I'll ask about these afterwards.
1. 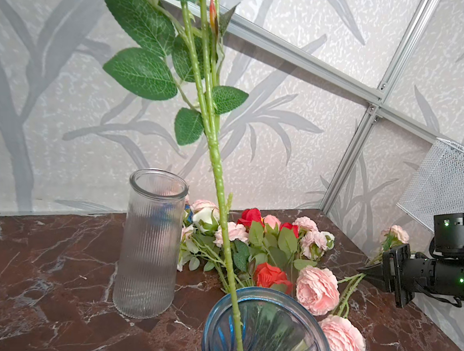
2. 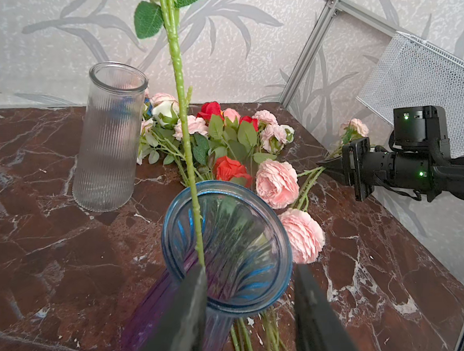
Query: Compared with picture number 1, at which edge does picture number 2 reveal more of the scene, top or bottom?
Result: Bottom
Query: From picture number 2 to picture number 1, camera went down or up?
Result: Up
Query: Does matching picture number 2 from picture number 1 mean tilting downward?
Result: Yes
